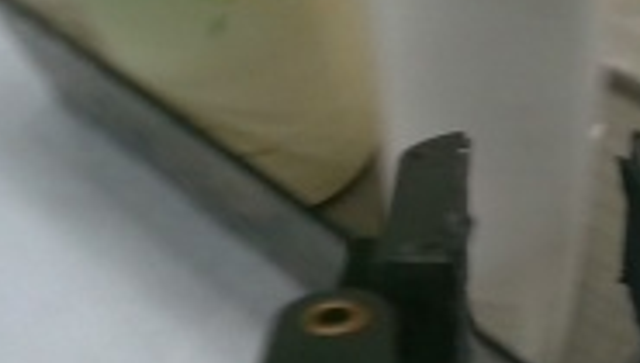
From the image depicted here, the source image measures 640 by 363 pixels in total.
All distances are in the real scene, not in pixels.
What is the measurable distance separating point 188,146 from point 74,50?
0.048 metres

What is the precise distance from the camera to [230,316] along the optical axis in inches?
10.50

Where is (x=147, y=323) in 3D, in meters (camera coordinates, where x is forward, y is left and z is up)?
(0.272, 0.056, -0.047)

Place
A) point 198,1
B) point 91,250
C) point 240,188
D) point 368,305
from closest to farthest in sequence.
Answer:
point 368,305, point 198,1, point 240,188, point 91,250

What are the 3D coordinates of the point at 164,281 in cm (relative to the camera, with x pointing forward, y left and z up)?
(28.0, 5.2, -3.5)

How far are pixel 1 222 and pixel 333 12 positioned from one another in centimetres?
16.3

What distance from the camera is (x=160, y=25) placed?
0.202 meters

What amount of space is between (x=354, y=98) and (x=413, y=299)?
179mm

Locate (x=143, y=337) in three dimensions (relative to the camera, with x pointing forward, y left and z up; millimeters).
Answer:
(269, 56, -51)

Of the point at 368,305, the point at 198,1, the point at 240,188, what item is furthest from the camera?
the point at 240,188

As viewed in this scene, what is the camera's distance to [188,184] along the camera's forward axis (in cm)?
27.4

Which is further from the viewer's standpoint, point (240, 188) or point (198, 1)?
point (240, 188)

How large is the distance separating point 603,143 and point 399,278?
22.3cm

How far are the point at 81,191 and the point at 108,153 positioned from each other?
0.018 meters

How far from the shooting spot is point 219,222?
0.286 metres

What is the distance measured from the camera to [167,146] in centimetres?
25.0

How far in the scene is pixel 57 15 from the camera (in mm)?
268

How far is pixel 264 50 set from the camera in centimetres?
21.0

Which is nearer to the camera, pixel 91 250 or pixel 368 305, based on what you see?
pixel 368 305

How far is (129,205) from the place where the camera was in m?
0.301

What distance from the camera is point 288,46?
0.213m

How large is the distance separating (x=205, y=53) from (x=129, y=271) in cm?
10.7
